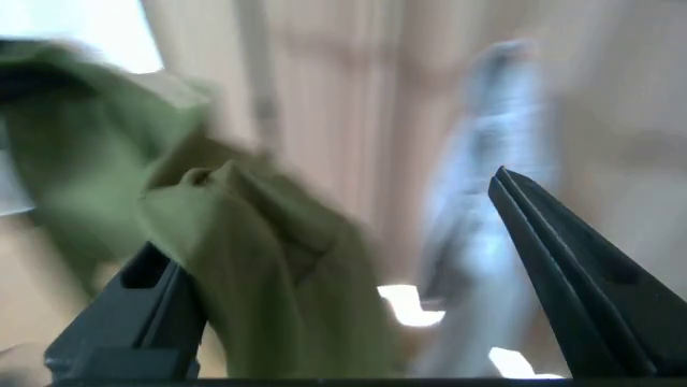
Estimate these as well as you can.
Q1. Report the depth value at point (671, 278).
A1. Approx. 563 millimeters.

Q2. Distance of point (543, 66) from the lens?
A2. Approx. 470 millimeters.

Q3. Tell me the distance between point (543, 66) and point (671, 278).
A3. Approx. 424 millimeters.

